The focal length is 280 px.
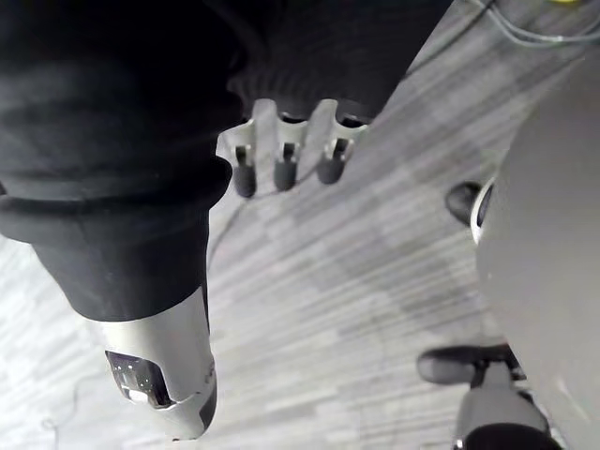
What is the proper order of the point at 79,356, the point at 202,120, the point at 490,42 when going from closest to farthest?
the point at 202,120 → the point at 490,42 → the point at 79,356

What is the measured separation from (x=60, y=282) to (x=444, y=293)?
63.2cm

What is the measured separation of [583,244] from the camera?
0.398 feet

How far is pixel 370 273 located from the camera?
0.640m

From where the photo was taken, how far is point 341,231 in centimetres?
67.0

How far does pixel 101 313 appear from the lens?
0.062 m

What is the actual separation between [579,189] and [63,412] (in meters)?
2.049

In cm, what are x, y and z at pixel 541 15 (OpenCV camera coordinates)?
(43.9, -38.8, 48.0)

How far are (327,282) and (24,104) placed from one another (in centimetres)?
67.3

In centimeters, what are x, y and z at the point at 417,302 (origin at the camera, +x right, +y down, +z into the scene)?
(26.5, 14.0, 59.5)

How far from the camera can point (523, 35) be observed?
0.494 meters

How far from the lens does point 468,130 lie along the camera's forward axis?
1.773 feet

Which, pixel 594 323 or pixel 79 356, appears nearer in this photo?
pixel 594 323

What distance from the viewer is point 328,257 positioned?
0.688m

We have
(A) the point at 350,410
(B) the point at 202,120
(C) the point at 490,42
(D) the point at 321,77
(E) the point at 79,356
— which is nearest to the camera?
(B) the point at 202,120

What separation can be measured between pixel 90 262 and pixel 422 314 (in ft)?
2.105

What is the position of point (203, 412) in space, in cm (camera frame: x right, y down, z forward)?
(-2.8, 5.7, 9.1)

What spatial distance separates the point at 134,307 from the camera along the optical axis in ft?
0.201

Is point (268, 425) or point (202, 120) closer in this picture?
point (202, 120)

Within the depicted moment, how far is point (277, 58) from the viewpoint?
71 millimetres

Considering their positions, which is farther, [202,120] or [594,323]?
[594,323]

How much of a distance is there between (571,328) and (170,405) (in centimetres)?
16.7

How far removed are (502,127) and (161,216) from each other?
0.645 meters
